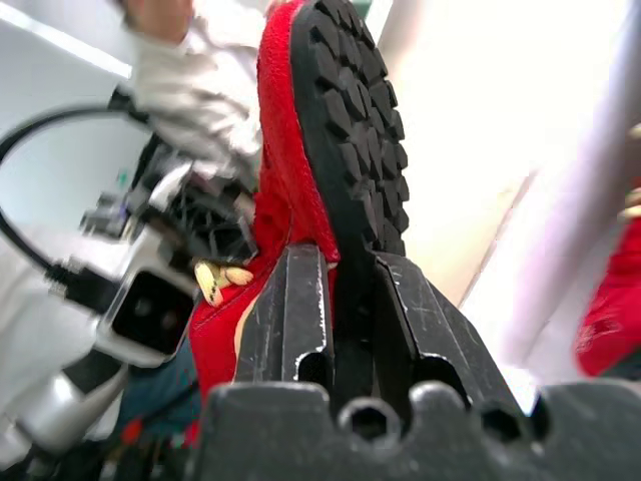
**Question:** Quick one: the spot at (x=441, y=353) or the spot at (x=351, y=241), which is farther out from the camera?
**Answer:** spot at (x=351, y=241)

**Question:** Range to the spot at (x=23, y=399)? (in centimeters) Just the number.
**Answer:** 31.5

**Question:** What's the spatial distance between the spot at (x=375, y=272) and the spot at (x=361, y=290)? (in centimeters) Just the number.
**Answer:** 0.6

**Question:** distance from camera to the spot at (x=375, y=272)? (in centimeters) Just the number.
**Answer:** 8.8

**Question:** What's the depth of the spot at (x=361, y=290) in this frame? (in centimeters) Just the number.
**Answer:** 9.1

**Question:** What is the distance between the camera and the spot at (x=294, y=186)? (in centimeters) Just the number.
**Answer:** 9.4

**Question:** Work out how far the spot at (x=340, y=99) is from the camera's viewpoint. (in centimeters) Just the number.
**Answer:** 9.6

